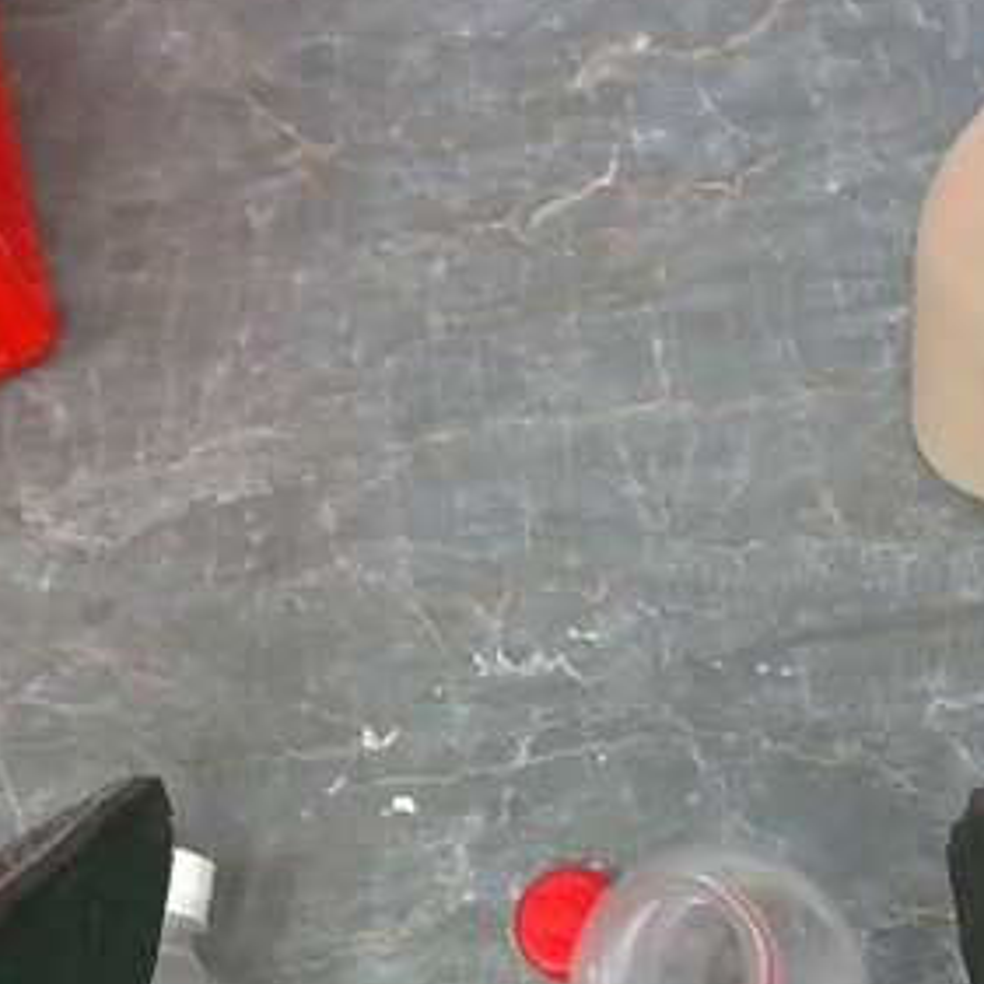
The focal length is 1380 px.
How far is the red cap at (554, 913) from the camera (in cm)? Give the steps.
Real span ≈ 3.0 cm
Endpoints: (531, 966), (575, 866)
Span in pixels = √((575 − 531)² + (966 − 866)²) = 109 px
Depth = focal length × real span / span in pixels = 1380 × 3.0 / 109 = 38.0 cm
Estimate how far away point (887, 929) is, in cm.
37.7
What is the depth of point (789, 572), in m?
0.424
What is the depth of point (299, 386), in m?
0.492
